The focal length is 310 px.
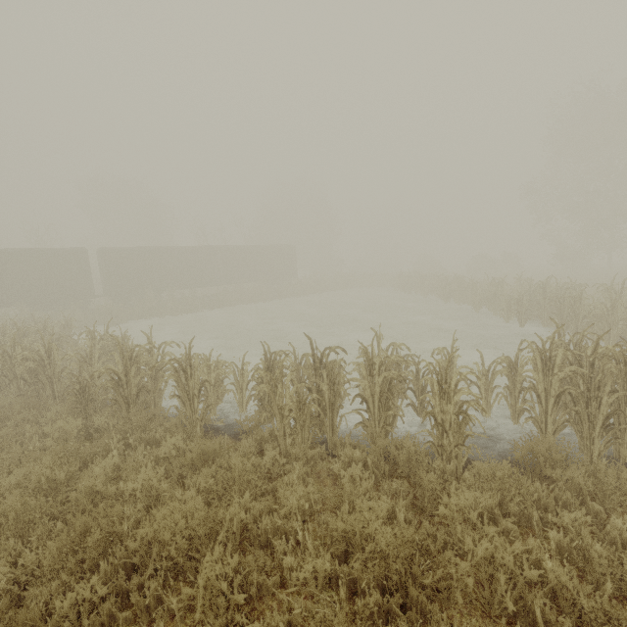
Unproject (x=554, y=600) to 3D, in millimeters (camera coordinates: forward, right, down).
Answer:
(2926, 2245, 2674)

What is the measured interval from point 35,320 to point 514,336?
21.3 meters

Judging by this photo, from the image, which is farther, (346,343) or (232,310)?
(232,310)

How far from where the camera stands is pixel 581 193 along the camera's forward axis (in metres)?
31.2

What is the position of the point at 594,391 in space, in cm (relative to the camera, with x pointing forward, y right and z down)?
(467, 418, 116)

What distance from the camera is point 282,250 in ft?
113

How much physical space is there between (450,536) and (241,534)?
2.45 meters

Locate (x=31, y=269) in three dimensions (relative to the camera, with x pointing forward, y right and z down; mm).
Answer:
(21359, -19190, -2970)

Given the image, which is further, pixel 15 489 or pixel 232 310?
pixel 232 310

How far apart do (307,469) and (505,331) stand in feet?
39.2

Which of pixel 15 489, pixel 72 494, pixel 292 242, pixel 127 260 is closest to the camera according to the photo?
pixel 72 494

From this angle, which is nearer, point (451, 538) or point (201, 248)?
point (451, 538)

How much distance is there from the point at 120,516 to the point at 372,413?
372cm

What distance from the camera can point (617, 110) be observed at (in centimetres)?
2631

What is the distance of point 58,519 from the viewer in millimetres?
4133

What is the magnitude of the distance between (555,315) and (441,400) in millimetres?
10151

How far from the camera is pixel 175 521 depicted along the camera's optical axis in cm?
348

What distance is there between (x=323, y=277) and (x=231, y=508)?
113ft

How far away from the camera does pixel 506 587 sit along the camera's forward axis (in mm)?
2777

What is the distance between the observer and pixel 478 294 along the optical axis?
17.0 m

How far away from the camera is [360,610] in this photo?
2.68 meters

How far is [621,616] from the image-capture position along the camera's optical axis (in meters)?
2.40

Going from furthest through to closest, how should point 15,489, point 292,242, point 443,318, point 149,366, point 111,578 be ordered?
point 292,242 → point 443,318 → point 149,366 → point 15,489 → point 111,578
